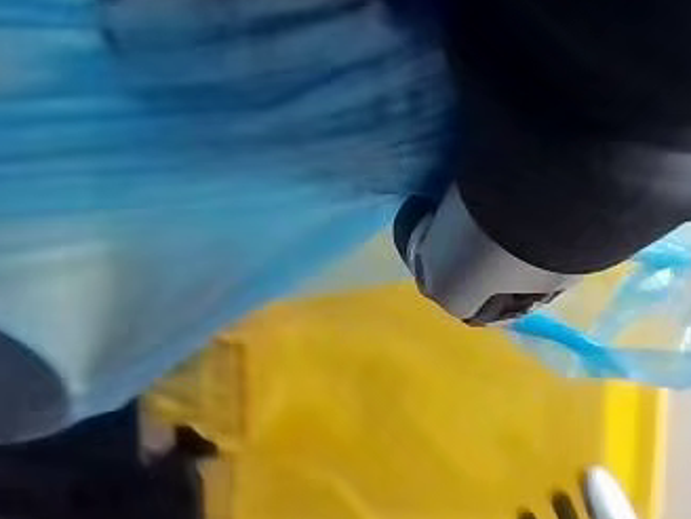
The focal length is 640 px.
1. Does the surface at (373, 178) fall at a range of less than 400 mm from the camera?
yep
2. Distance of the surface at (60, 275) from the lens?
It's about 16.9 cm away.
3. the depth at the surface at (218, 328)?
Estimated at 18.0 cm.
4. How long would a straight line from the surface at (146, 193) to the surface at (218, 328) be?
4.2 cm or so.
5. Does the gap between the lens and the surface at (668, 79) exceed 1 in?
yep
